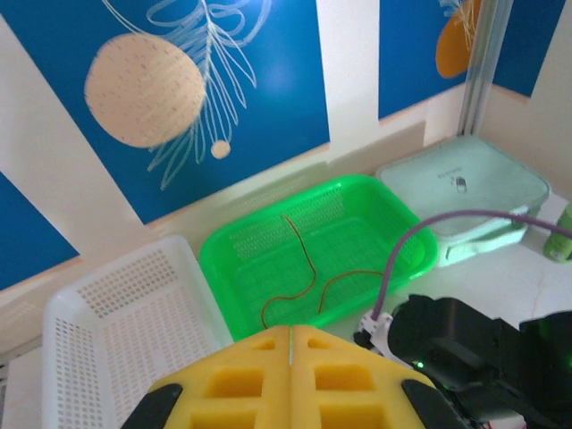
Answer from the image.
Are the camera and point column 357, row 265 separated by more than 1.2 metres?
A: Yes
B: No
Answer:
B
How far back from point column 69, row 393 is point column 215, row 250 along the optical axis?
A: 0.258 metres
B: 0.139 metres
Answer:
B
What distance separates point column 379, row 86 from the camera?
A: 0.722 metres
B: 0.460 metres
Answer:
A
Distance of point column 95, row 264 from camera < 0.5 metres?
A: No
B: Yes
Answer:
A
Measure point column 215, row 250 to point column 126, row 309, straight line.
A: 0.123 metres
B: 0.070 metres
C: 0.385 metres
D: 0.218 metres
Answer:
D
